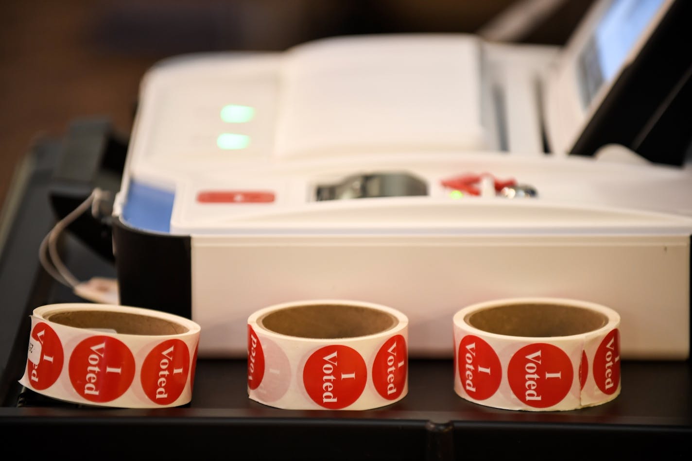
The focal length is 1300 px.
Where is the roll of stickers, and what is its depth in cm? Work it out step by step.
Position in the image: (112, 356)
Edges: (29, 349), (195, 363)
Span in pixels = sqrt((195 - 29)^2 + (363 - 349)^2) = 167 px
Physical span: about 9.3 cm
Distance from the camera = focal length * physical span / span in pixels = 1300 * 9.3 / 167 = 72.4 cm
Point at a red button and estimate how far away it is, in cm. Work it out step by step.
Position in the image: (235, 196)
Edges: (197, 196), (273, 196)
Span in pixels = 273 - 197 = 76 px
Physical span: about 4.9 cm
Distance from the camera = focal length * physical span / span in pixels = 1300 * 4.9 / 76 = 83.8 cm
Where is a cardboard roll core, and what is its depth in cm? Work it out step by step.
Position in the image: (118, 322)
Edges: (46, 315), (187, 329)
Span in pixels = sqrt((187 - 46)^2 + (329 - 315)^2) = 142 px
Physical span: about 8.4 cm
Distance from the camera = focal length * physical span / span in pixels = 1300 * 8.4 / 142 = 76.9 cm
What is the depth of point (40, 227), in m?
0.978
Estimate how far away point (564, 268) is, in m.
0.785
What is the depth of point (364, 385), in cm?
73.1
